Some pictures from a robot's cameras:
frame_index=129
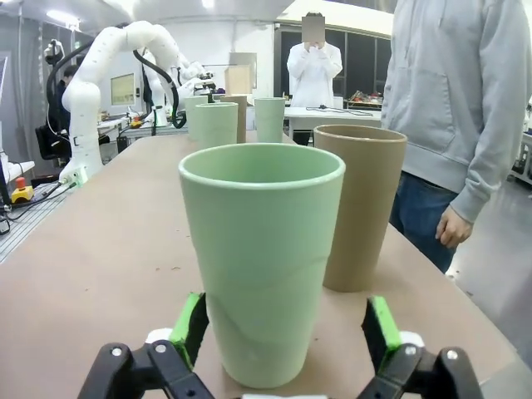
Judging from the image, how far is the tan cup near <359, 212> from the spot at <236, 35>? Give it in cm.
approximately 597.7 cm
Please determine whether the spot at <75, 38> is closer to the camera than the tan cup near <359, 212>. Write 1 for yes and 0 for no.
0
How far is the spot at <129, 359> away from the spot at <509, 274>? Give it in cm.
approximately 238.2 cm
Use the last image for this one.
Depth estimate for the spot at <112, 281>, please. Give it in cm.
approximately 30.1 cm
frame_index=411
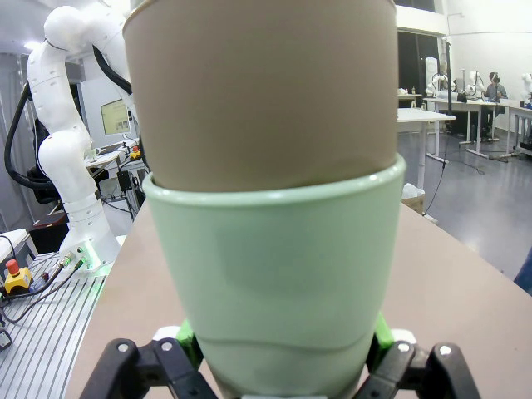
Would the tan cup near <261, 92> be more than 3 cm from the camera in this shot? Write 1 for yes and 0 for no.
1
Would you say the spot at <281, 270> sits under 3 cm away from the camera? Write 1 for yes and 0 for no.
0
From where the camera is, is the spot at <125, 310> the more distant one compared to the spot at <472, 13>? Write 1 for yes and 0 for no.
0
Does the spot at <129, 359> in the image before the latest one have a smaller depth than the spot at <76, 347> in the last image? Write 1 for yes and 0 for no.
1
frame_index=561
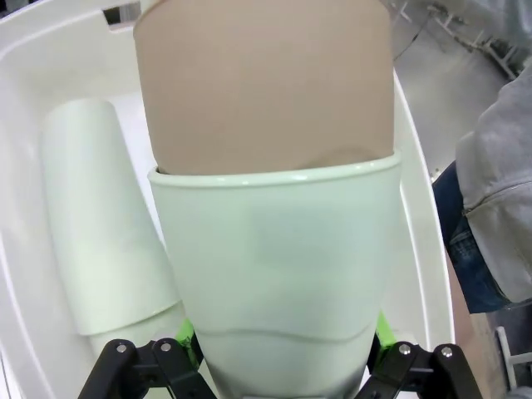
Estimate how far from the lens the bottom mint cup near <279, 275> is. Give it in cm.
approximately 7.0 cm
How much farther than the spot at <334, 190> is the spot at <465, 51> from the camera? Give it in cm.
approximately 289.7 cm
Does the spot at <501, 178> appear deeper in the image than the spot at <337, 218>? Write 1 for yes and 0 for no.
1
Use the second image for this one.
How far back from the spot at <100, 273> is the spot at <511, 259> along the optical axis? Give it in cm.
approximately 79.7 cm
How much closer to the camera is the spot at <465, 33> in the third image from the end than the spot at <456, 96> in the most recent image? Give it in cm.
177.5 cm
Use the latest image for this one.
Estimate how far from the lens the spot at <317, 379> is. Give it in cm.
approximately 8.5 cm
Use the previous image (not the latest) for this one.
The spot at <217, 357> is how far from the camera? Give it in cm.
approximately 8.8 cm
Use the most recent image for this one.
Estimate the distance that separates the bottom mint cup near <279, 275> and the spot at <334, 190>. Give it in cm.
approximately 2.4 cm
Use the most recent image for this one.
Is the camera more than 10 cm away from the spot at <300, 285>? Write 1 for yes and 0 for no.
0
